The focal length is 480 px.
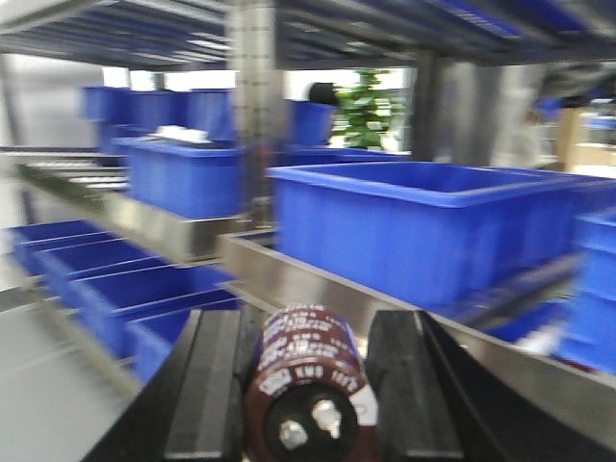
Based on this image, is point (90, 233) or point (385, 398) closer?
point (385, 398)

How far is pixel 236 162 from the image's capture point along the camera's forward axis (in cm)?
103.3

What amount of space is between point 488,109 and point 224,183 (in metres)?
0.958

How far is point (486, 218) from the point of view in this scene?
66.7 cm

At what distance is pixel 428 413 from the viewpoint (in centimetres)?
8.5

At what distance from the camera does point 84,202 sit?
133.2cm

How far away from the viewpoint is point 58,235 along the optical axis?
2.148m

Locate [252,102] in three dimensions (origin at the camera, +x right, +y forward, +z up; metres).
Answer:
(-0.106, 0.959, 0.231)

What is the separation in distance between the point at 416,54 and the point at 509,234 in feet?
2.415

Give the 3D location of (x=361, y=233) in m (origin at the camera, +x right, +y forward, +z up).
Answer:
(0.085, 0.727, -0.024)

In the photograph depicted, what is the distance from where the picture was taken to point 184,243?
994mm

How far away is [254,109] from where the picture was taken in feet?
3.156

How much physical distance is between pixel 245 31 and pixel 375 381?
0.915 m

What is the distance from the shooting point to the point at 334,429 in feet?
0.332

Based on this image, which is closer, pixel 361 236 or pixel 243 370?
pixel 243 370

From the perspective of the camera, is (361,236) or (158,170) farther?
(158,170)

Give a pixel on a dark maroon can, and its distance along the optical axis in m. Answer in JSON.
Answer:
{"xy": [306, 386], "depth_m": 0.102}

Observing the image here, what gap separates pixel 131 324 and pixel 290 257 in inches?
24.57

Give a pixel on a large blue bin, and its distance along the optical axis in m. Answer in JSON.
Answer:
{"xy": [404, 226], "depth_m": 0.677}
